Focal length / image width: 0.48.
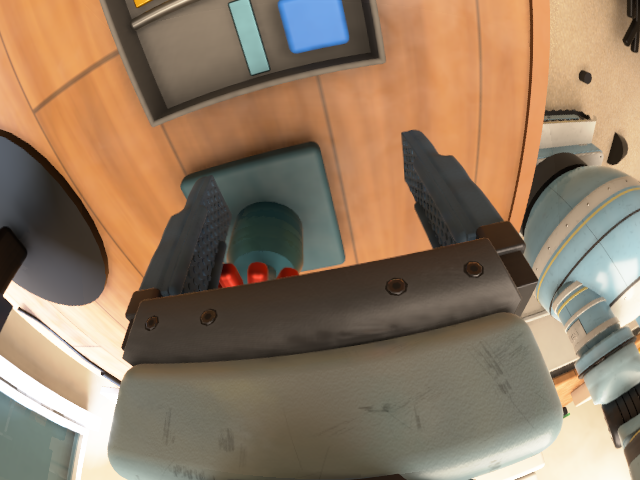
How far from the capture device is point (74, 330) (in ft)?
1.32

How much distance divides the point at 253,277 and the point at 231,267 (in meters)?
0.01

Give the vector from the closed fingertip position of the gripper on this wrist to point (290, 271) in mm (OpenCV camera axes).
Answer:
(-9, 48, -6)

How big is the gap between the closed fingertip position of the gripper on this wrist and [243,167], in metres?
0.07

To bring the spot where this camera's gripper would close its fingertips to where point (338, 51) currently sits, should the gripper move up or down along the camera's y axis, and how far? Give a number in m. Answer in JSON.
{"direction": "up", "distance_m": 0.085}

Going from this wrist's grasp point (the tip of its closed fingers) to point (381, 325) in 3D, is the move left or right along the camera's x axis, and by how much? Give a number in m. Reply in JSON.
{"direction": "right", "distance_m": 0.017}

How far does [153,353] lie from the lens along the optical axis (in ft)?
0.20

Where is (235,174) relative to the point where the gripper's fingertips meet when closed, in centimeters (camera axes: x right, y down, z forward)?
(-5.5, -1.4, 5.6)

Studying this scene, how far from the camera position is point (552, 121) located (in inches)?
31.18

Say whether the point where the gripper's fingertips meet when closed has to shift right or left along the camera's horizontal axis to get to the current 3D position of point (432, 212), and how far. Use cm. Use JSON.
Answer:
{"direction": "right", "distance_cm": 4.9}

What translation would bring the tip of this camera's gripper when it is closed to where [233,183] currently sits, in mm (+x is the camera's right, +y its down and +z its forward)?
(-57, -8, 61)

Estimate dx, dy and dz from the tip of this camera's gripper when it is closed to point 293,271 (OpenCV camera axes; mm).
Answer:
(-8, 48, -5)

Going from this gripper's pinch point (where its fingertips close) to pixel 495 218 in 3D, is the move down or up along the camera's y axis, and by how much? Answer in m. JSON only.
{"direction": "down", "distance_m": 0.026}

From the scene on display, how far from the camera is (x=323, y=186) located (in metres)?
0.22

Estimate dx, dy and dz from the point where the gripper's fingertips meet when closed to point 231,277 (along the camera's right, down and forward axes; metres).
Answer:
(-0.037, 0.051, -0.011)

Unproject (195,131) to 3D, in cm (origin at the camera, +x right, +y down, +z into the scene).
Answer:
(-9.2, -8.1, 20.3)

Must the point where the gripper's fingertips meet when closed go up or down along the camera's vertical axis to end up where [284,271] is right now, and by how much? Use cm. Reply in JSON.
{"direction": "down", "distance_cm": 4.8}

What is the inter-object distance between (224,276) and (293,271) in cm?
3.3

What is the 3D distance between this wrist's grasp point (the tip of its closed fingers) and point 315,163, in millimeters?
58
